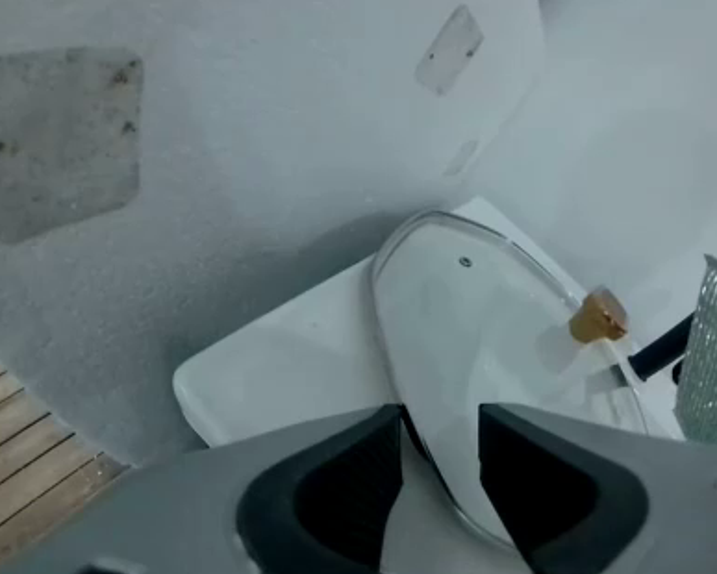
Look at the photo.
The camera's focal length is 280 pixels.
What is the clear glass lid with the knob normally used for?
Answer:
It is normally used to cover a pot or pan while cooking.
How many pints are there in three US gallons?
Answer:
24 pints
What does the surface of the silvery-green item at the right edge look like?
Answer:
It has a shiny, glittery, textured surface.
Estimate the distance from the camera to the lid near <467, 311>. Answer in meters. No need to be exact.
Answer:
0.21
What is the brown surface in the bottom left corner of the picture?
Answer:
It looks like wooden boards laid side by side.
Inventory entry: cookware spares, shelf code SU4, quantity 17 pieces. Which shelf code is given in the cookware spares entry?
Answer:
SU4
